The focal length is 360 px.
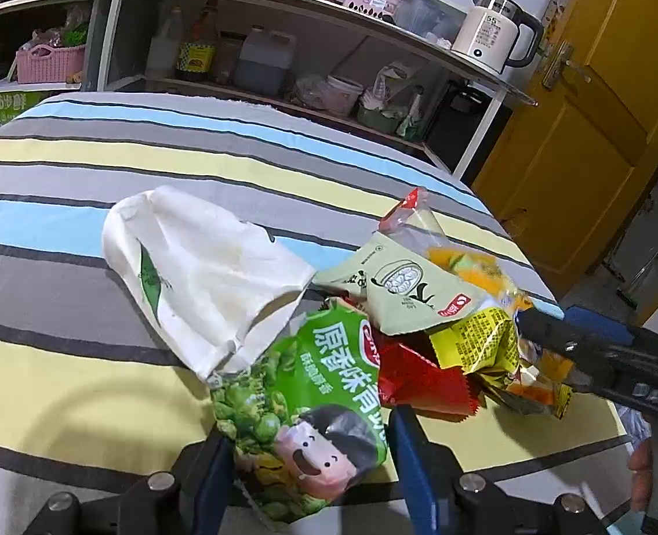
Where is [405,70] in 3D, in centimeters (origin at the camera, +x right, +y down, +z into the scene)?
(22.4, -58.4, 91.7)

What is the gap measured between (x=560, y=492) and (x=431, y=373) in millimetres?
111

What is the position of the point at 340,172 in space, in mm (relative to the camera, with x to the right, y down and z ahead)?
(11, -91, 331)

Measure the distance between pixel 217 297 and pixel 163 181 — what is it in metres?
0.125

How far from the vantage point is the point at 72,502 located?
5.3 centimetres

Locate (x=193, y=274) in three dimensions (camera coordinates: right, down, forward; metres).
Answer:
(-0.058, 0.002, 0.146)

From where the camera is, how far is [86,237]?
15.7cm

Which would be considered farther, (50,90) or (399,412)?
(50,90)

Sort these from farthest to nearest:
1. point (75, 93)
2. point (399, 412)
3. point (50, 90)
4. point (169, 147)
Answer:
point (50, 90) → point (75, 93) → point (169, 147) → point (399, 412)

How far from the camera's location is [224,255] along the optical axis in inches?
6.05

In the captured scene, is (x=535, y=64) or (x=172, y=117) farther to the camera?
(x=535, y=64)

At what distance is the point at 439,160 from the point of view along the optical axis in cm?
107.4

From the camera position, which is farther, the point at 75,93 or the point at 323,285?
the point at 75,93

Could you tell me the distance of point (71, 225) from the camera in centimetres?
16.0

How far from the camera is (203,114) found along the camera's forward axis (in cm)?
33.9

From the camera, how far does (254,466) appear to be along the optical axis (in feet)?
0.287

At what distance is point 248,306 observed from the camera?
140 mm

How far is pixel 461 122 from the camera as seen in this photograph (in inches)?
42.75

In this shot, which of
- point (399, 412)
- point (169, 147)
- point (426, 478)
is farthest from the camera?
point (169, 147)

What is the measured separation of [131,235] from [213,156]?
16.8cm

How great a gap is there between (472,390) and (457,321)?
4.7 cm

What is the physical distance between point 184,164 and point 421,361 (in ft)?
0.707

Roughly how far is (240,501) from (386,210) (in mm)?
254
